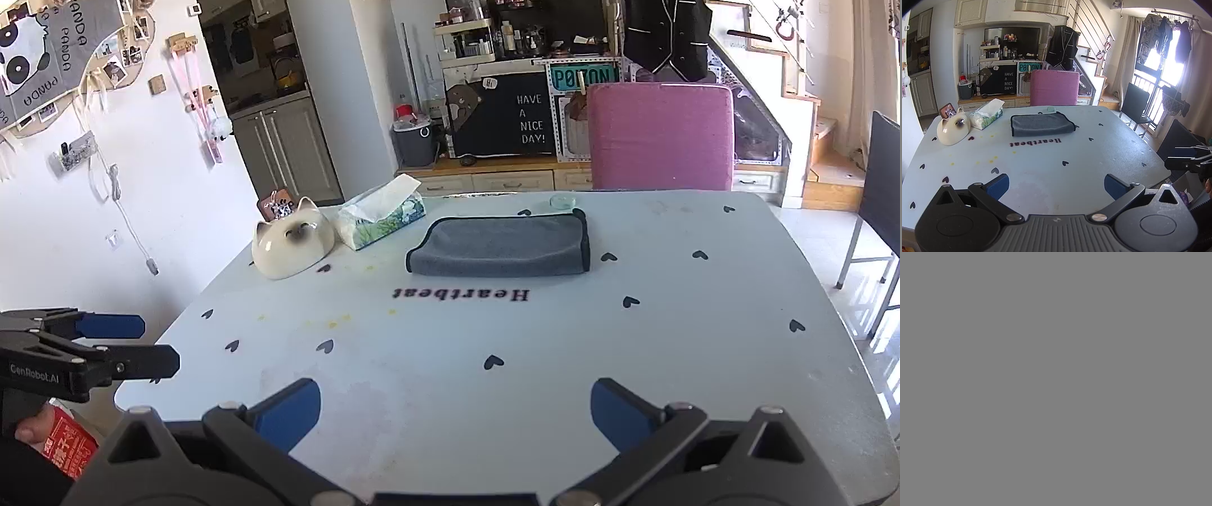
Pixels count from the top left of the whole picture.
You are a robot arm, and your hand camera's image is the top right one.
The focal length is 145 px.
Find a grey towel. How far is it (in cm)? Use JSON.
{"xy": [1041, 125], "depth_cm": 69.4}
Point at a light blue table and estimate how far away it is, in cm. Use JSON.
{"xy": [1057, 164], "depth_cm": 51.7}
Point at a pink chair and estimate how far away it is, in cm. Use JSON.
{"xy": [1055, 87], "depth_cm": 203.3}
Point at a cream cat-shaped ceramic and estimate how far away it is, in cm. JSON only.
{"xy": [953, 128], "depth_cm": 48.4}
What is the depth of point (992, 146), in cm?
54.6
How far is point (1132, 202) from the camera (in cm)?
7.3
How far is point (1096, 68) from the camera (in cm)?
224.6
